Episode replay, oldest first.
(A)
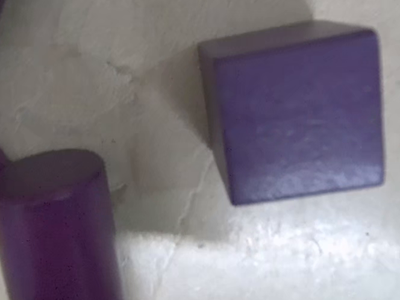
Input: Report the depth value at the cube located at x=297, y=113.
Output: 3.2 inches
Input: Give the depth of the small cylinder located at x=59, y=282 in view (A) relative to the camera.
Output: 3.6 inches
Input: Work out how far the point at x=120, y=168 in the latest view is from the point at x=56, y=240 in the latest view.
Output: 1.2 inches
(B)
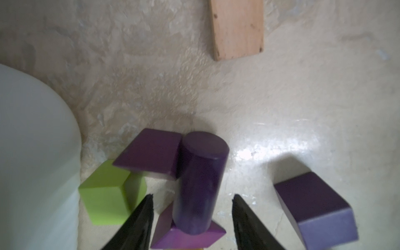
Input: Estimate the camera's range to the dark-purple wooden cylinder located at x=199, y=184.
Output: 3.2 inches
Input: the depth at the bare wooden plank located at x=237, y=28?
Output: 2.7 inches
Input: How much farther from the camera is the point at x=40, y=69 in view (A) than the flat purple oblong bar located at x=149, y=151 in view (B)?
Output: 1.0 inches
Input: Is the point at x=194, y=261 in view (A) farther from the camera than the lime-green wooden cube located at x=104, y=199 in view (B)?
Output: Yes
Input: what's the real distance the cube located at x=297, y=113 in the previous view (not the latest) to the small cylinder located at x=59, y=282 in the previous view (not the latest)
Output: 2.5 inches
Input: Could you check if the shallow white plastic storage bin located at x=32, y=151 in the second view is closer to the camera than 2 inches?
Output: No
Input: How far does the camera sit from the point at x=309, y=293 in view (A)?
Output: 5.2 inches
